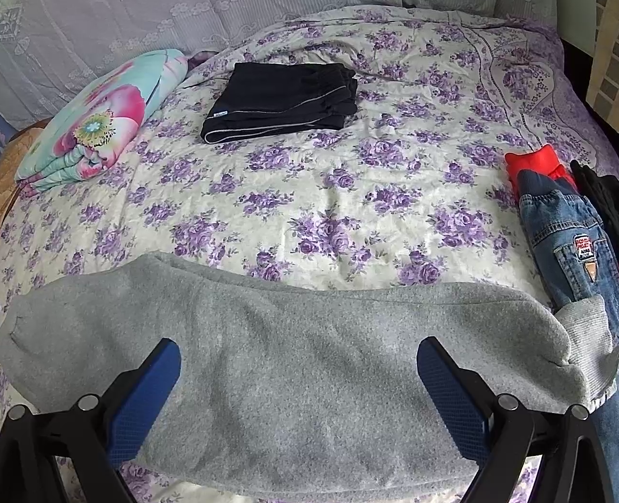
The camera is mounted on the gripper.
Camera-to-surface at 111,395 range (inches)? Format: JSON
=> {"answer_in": 2.6}
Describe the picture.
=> A two-fingered gripper hovers over a grey garment spread on a purple-flowered bed cover, with folded clothes and a bright floral bundle nearby.
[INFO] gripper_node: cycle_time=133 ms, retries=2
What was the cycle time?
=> The cycle time was 133 ms.
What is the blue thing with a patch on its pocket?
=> It's a folded piece of denim clothing, probably jeans.
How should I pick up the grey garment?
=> Pinch a fold of its fabric gently and lift slowly so it doesn't drag the clothes beside it.
